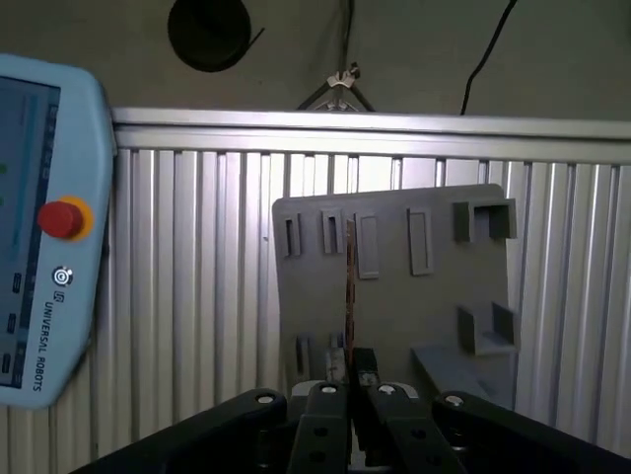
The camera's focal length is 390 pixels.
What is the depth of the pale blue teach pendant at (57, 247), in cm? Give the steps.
Physical size ≈ 28.1 cm
Edges: (57, 64), (57, 397)
Size in pixels = 397 - 64 = 333 px
Distance = focal length × physical size / size in pixels = 390 × 28.1 / 333 = 32.9 cm
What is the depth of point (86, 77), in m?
0.317
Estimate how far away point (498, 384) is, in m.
0.359
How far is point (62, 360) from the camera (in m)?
0.331
